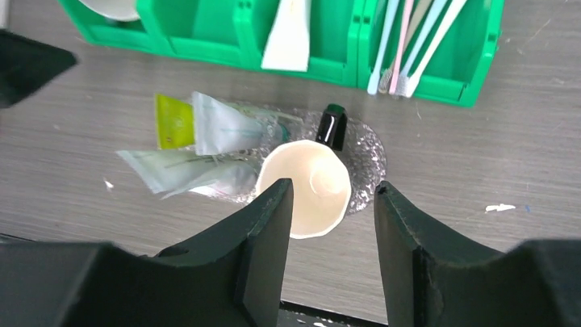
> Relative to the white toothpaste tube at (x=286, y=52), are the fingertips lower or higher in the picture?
lower
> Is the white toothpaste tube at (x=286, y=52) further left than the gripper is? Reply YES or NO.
YES
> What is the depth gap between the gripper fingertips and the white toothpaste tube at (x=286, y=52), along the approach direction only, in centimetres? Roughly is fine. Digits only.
23
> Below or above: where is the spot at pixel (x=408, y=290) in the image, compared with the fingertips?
below
